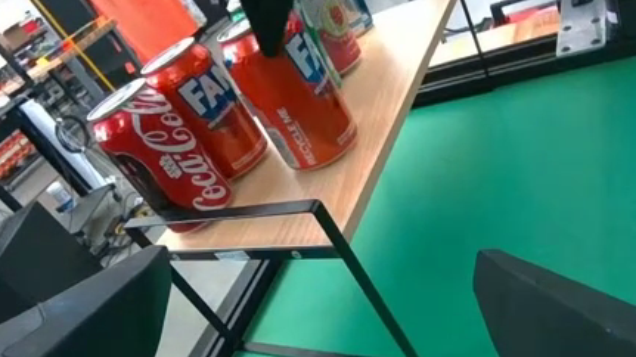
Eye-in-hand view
Q: Find the depth of the Coca-Cola can at pixel (160, 158). [mm] Roughly is fine.
A: About 351mm.
Q: What distance is pixel (185, 127) from the camera at? [mm] Roughly is fine.
A: About 368mm.
Q: am i right that pixel (338, 238) is further from camera than pixel (446, 257)
A: No.
